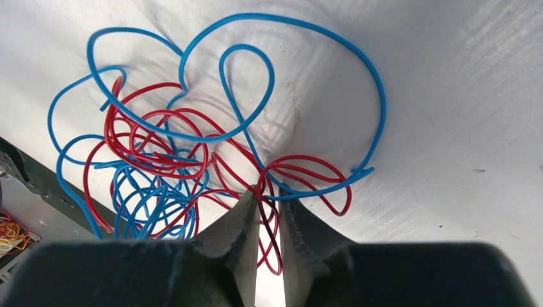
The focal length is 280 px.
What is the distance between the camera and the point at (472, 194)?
I'd estimate 0.104 m.

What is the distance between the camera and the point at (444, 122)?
I'd estimate 0.092 m.

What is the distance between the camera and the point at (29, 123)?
I'd estimate 0.243 m.

